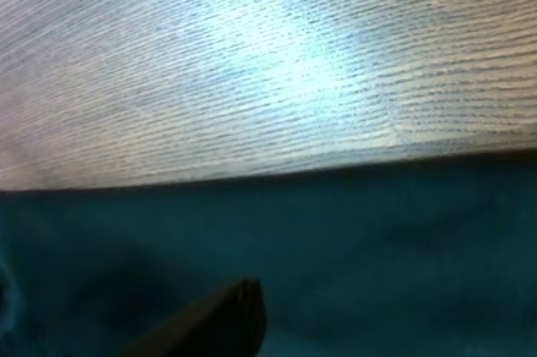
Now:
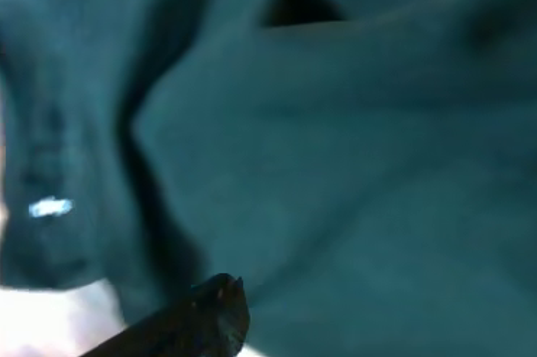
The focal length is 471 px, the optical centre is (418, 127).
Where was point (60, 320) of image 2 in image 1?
out of view
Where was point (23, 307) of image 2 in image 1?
out of view
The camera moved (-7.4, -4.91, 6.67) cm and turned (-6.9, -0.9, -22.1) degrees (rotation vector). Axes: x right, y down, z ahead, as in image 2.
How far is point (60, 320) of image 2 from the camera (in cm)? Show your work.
Same point in image 1: out of view, so can't triangulate
Depth by eye ≈ 34.4 cm
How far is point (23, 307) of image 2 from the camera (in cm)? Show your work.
Same point in image 1: out of view, so can't triangulate
Depth by eye ≈ 37.3 cm
